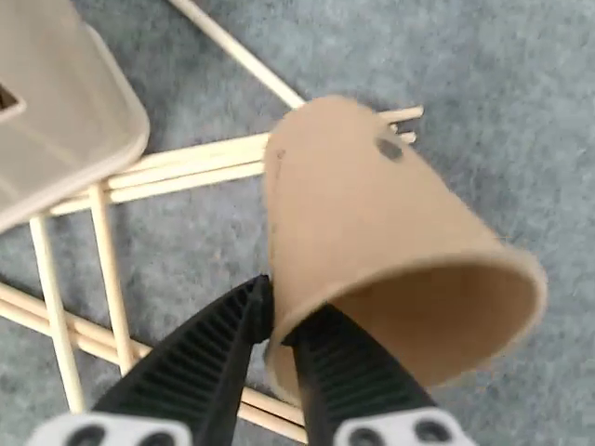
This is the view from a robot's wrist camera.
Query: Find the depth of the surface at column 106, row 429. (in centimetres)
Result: 7.1
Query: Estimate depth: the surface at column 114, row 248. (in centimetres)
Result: 17.9
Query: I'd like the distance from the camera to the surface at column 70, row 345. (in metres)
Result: 0.172
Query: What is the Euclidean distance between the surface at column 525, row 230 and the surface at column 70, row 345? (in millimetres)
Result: 209
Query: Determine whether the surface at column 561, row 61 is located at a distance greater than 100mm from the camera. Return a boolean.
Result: true
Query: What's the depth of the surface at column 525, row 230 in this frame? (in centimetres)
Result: 20.2
